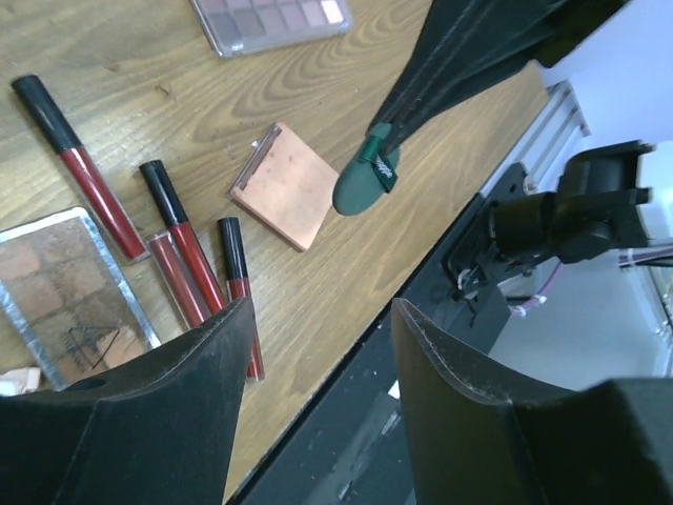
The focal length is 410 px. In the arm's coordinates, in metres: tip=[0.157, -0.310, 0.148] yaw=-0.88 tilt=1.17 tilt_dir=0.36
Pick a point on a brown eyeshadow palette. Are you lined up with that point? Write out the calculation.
Brown eyeshadow palette: pixel (239, 26)
Where the gripper would land if lowered straight down: (199, 319)
Gap right in the picture: about 0.010 m
Gap up in the picture: about 0.198 m
Picture right, in the arm's axes = (cos(yaw), sin(yaw)) = (cos(-0.88), sin(-0.88)) = (0.637, -0.771)
Picture up, in the arm's axes = (-sin(yaw), cos(yaw)) = (0.771, 0.637)
Move = gap right * picture right + gap up * picture up = 0.010 * (0.637, -0.771) + 0.198 * (0.771, 0.637) = (0.159, 0.118) m
Goal = tip + move = (0.157, -0.310) + (0.159, 0.118) = (0.316, -0.192) m
Distance to move = sqrt(0.159^2 + 0.118^2) = 0.198 m
Lined up (within 0.02 m)? 0.198 >= 0.02, so no
